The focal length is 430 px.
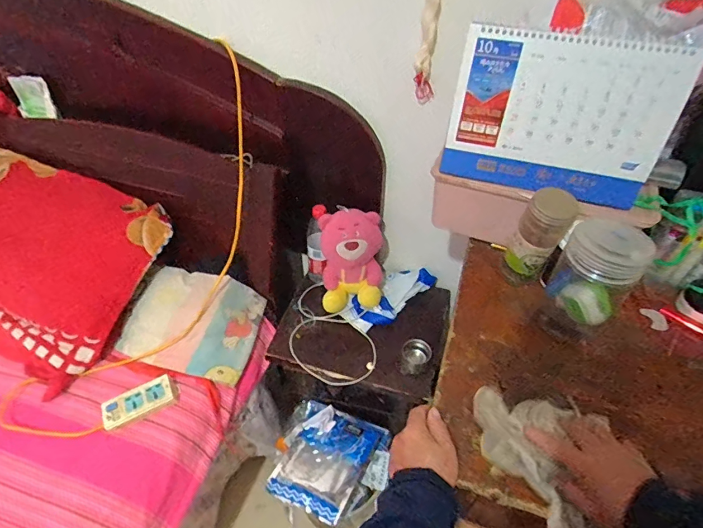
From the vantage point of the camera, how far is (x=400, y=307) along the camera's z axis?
3.501 ft

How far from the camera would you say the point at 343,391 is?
107.2cm

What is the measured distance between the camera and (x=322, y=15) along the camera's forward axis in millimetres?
852

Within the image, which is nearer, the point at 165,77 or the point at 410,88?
the point at 410,88

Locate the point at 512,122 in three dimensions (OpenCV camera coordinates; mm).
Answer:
(212, -186, 563)

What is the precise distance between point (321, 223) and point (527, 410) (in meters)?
0.625

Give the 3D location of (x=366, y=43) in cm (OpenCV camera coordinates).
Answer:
(3.0, -42.4, 82.1)

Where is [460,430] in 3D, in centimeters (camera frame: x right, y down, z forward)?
(12.5, 19.2, 49.2)

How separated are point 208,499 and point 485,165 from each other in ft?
3.212

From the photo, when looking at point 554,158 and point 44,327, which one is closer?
point 554,158

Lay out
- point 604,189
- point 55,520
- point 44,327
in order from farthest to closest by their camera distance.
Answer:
point 44,327
point 55,520
point 604,189

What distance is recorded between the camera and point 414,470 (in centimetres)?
43.4

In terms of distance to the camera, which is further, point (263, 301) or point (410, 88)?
point (263, 301)

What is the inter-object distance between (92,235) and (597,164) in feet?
3.401

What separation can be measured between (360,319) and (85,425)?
24.44 inches

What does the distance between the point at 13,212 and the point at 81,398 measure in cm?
50.3

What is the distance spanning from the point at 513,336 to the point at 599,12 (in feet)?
1.446

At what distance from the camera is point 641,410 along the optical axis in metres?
0.521

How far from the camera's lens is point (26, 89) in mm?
1091

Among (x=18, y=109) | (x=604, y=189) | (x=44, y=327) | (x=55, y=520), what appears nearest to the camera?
(x=604, y=189)

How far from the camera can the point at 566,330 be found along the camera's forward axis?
0.588 metres

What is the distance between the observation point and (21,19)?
1029 millimetres

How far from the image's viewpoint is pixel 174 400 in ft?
2.919
